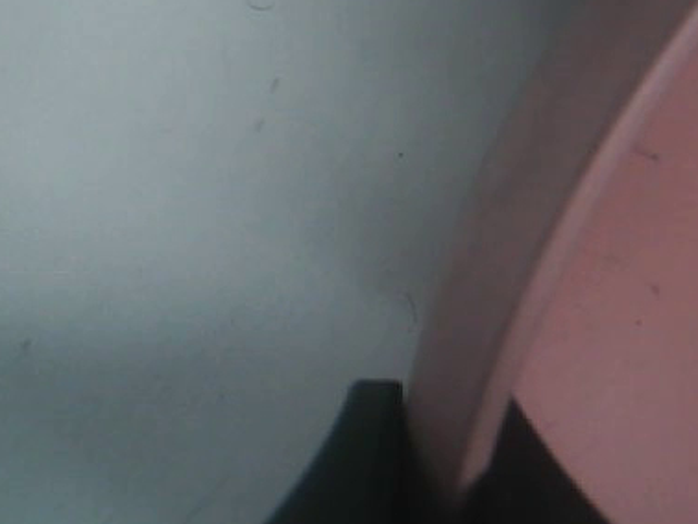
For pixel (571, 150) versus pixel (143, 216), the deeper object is pixel (143, 216).
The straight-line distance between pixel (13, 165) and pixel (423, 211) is 10.6 centimeters.
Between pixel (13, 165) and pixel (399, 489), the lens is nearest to pixel (399, 489).
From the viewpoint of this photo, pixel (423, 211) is 25.3 centimeters away.
